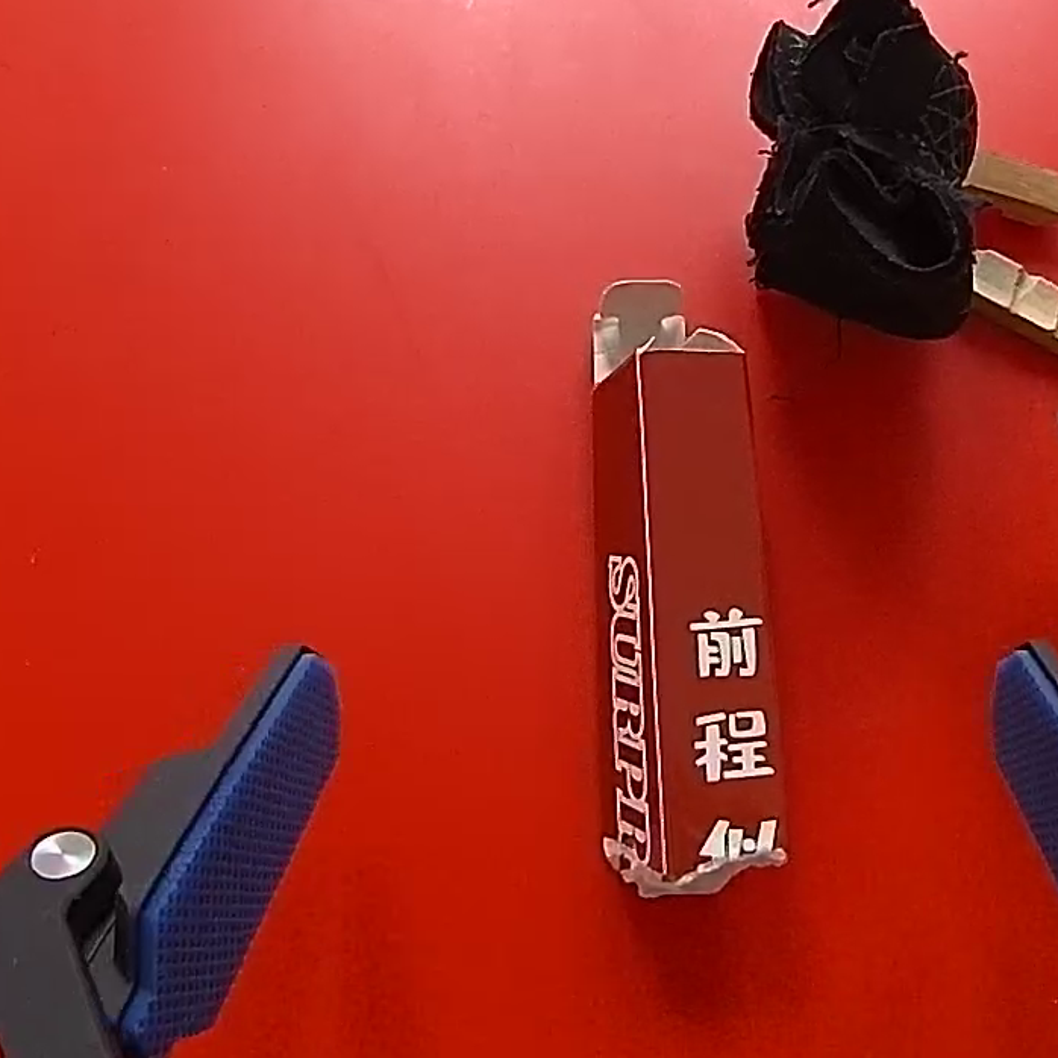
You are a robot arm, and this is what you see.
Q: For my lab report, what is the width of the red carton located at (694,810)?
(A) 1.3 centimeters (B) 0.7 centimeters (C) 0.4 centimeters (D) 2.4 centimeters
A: D
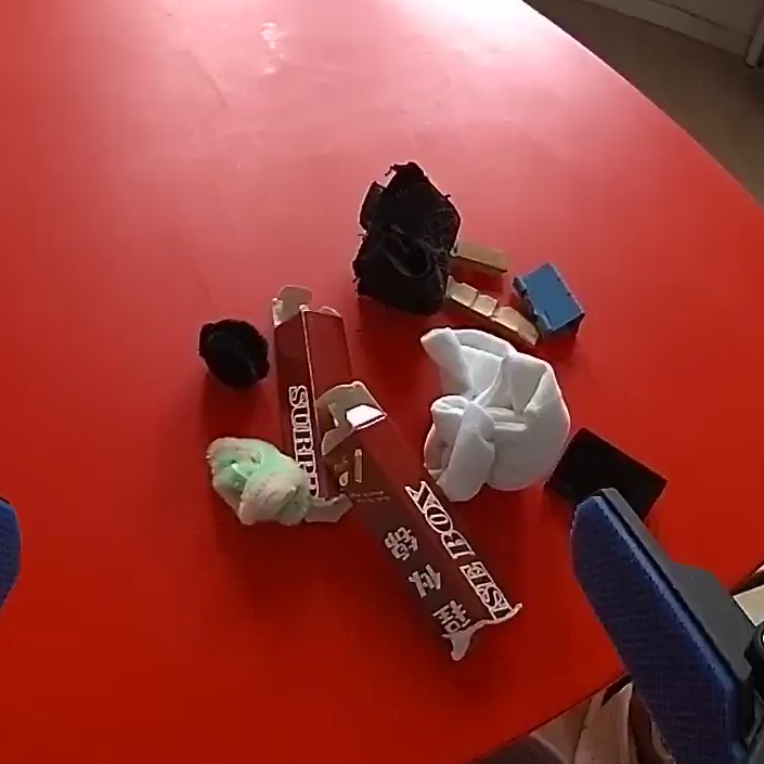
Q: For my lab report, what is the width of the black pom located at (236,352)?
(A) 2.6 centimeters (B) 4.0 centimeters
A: A
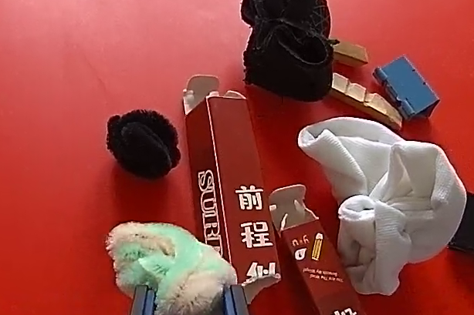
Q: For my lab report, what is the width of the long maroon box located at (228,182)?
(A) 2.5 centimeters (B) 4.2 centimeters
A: A
